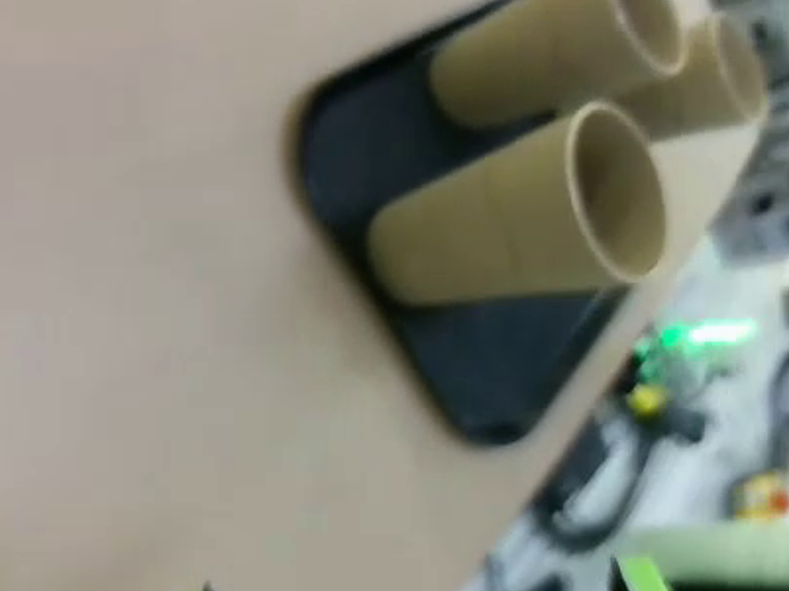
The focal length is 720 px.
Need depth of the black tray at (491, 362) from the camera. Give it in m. 0.475m
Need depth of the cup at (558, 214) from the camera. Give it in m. 0.306m
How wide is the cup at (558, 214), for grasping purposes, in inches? 3.0in
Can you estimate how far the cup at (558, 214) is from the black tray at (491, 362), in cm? 18.3cm
